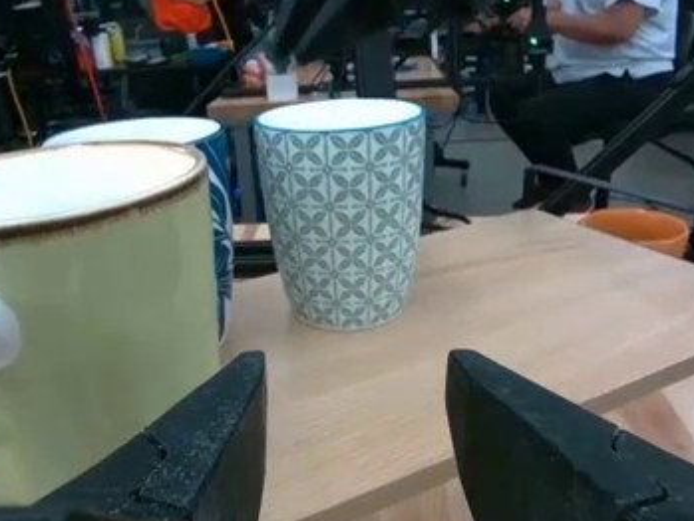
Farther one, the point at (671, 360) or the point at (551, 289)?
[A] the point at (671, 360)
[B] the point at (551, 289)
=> B
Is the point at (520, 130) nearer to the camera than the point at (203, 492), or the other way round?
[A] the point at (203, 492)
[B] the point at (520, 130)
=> A
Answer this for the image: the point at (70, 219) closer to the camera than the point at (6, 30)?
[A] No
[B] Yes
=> B
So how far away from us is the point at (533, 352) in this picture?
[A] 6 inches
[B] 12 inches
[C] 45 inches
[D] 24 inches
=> B
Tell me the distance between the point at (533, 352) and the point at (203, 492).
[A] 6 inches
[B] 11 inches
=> B
